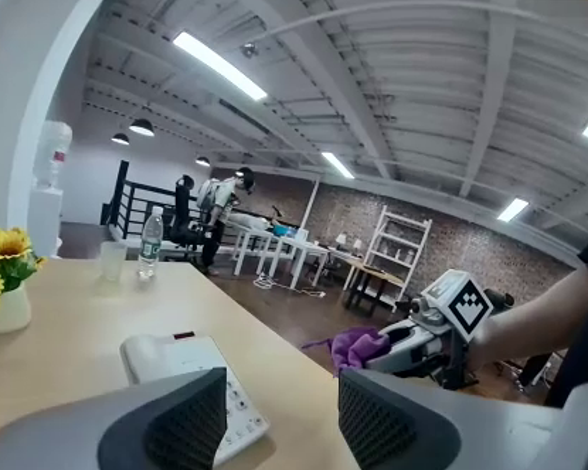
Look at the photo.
Camera-to-spot at pixel (415, 108) range? No need to be exact.

8 ft.

Estimate, in the real 3D scene, the distance from the spot at pixel (258, 452) to the spot at pixel (415, 108). No need to be exact.

12 ft.

What is the Euclidean distance between the spot at pixel (336, 237) and the spot at pixel (427, 111)? No need to be exact.

11 ft.

The spot at pixel (427, 111) and the spot at pixel (258, 452): which of them is farther from the lens?

The spot at pixel (427, 111).

How much further from the camera does the spot at pixel (286, 208) appear to be than the spot at pixel (434, 258)? No need to be exact.

6 ft.

Does the spot at pixel (336, 237) or the spot at pixel (329, 415) sit farther from the camera?

The spot at pixel (336, 237).

